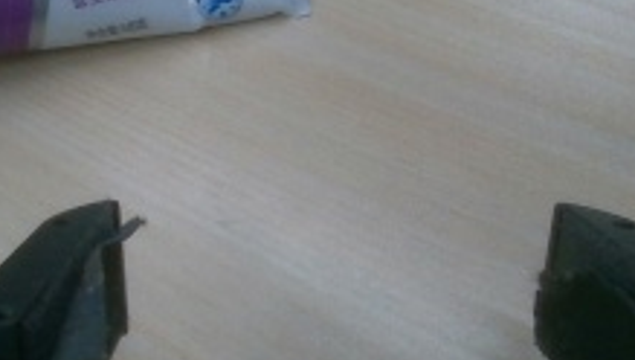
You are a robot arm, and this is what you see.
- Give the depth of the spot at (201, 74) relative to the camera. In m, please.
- 0.165 meters
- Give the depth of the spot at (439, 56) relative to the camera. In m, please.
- 0.160 meters
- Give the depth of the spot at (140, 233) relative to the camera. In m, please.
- 0.144 meters
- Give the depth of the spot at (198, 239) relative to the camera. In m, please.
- 0.141 meters
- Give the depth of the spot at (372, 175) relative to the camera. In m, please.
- 0.145 meters
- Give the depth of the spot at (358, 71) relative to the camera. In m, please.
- 0.160 meters
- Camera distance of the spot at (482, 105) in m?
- 0.152 meters
